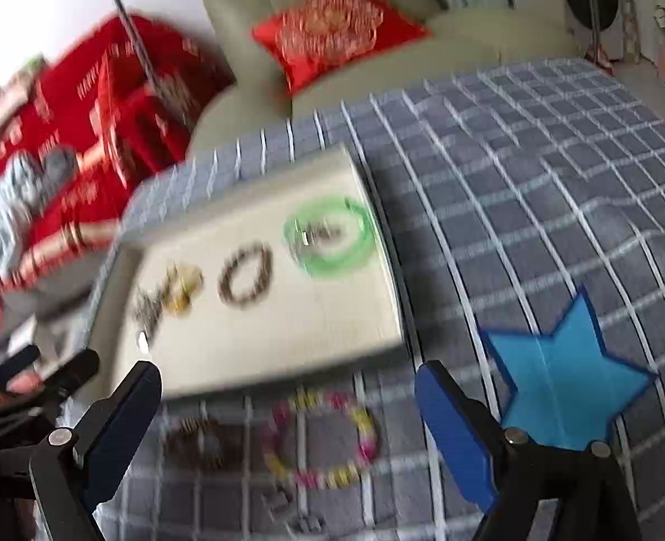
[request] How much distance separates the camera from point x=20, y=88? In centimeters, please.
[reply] 93.6
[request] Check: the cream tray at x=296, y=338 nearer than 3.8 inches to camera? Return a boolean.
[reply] false
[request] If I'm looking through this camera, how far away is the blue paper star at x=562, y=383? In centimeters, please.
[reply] 16.2
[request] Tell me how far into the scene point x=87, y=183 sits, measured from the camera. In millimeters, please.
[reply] 946
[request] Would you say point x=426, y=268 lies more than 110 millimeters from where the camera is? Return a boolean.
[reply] true
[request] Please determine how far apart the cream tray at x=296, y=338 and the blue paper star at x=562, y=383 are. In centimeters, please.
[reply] 18.3
